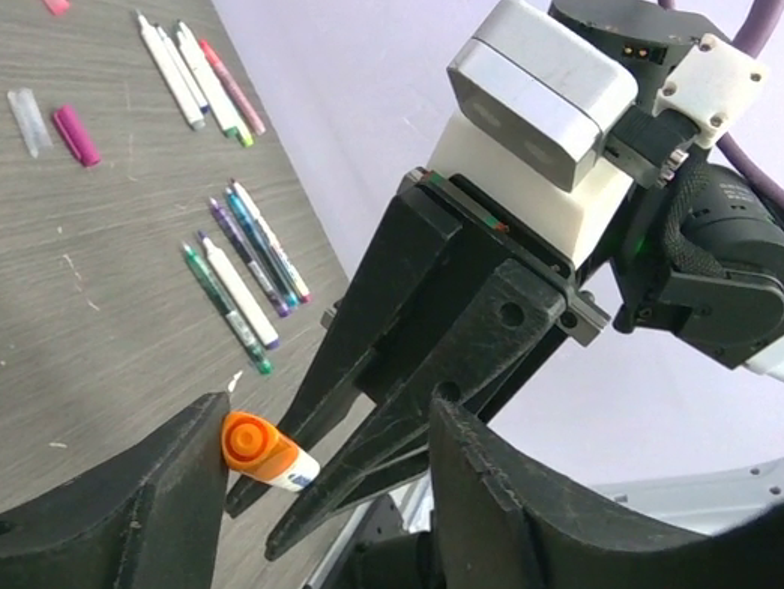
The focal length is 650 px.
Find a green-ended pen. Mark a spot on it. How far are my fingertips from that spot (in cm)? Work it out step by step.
Where the fingertips would meet: at (328, 415), depth ≈ 14.9 cm
Green-ended pen: at (196, 262), depth ≈ 49.6 cm
Forward = object depth - fingertip depth = 49.6 - 14.9 = 34.7 cm
Right of the fingertips ≈ -10.7 cm
Down from the fingertips ≈ -7.6 cm
Straight-line distance = √(forward² + right² + down²) = √(34.7² + (-10.7)² + (-7.6)²) = 37.1 cm
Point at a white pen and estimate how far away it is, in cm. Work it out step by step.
Pixel: (150, 39)
Edges: (136, 13), (200, 128)
Apparent size = √((200 - 136)² + (128 - 13)²) = 132 px
Real size ≈ 11.2 cm
Depth = focal length · real size / apparent size = 650 · 11.2 / 132 = 55.2 cm
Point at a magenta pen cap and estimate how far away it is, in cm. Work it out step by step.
Pixel: (66, 122)
Edges: (59, 108), (93, 166)
Apparent size = √((93 - 59)² + (166 - 108)²) = 67 px
Real size ≈ 4.2 cm
Depth = focal length · real size / apparent size = 650 · 4.2 / 67 = 40.7 cm
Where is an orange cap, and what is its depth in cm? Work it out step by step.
Pixel: (257, 450)
Edges: (246, 473), (267, 422)
Apparent size = √((267 - 246)² + (473 - 422)²) = 55 px
Real size ≈ 1.2 cm
Depth = focal length · real size / apparent size = 650 · 1.2 / 55 = 14.2 cm
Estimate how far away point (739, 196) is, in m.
0.27
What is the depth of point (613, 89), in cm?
15.0
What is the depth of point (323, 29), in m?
0.70
